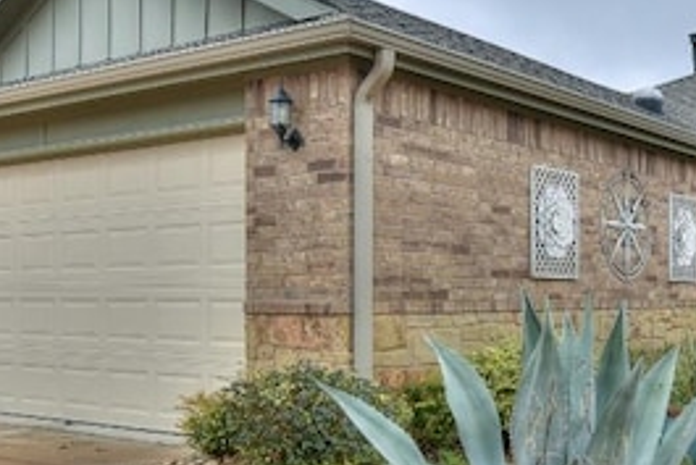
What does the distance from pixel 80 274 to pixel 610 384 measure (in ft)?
19.8

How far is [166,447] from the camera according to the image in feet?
22.8

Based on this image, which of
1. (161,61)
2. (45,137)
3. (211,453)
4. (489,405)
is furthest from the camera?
(45,137)

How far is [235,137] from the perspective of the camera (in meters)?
7.01

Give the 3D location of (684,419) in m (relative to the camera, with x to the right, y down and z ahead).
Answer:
(1.13, 0.62, 2.94)

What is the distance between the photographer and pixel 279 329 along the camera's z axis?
6378 millimetres

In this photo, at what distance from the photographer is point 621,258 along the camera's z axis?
856 cm

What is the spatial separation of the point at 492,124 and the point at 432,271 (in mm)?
1367

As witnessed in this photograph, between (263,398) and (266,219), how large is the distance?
153 cm

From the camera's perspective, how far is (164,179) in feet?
24.6

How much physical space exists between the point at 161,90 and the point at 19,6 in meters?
2.90

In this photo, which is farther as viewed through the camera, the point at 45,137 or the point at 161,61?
the point at 45,137

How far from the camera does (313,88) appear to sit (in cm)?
635

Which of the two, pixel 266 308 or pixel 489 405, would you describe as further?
pixel 266 308

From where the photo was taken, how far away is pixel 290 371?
221 inches

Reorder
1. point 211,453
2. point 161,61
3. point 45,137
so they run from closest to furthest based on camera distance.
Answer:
point 211,453, point 161,61, point 45,137

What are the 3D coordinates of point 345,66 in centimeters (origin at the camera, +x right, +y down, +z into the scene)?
(1, -105, 614)

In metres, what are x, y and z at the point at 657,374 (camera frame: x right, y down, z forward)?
(1.05, 0.48, 2.98)

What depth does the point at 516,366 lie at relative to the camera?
6481 millimetres

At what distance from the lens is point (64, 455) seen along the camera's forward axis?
661 cm

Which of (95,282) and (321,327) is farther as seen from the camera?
(95,282)

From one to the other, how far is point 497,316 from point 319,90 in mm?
2241

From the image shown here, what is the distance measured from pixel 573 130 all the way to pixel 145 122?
3.54m
